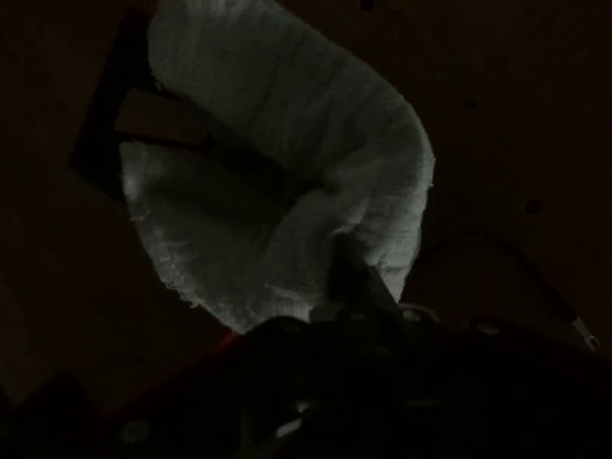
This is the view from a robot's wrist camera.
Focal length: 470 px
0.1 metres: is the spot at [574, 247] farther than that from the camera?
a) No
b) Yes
b) Yes
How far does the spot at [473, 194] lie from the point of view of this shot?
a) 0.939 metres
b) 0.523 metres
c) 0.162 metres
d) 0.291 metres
d) 0.291 metres
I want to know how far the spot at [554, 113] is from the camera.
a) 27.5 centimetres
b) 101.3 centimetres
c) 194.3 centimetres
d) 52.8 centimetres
a) 27.5 centimetres
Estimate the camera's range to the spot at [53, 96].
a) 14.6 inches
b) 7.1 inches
a) 14.6 inches
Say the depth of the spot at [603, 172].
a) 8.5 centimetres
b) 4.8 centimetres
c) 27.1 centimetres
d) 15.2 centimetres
c) 27.1 centimetres
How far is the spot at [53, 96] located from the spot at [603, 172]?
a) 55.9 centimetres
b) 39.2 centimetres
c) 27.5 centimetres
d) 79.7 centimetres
b) 39.2 centimetres
